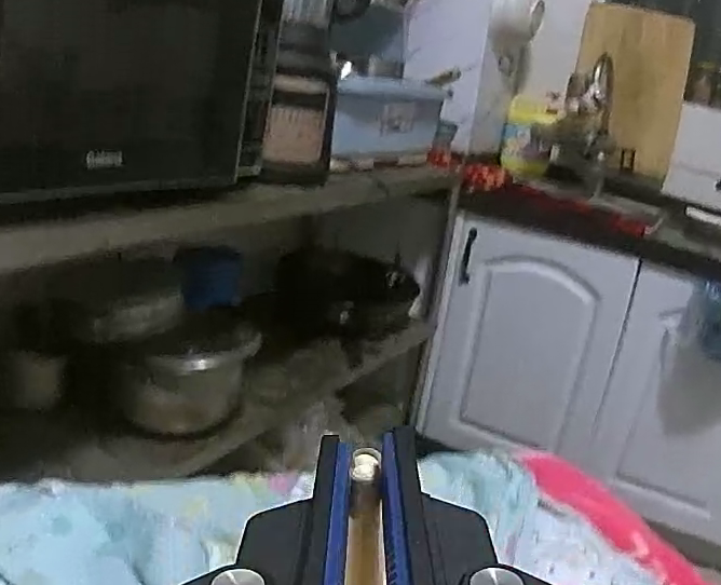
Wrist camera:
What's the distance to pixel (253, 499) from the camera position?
0.58 meters
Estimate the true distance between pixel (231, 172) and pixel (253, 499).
0.40 meters
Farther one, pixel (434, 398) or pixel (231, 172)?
Pixel (434, 398)
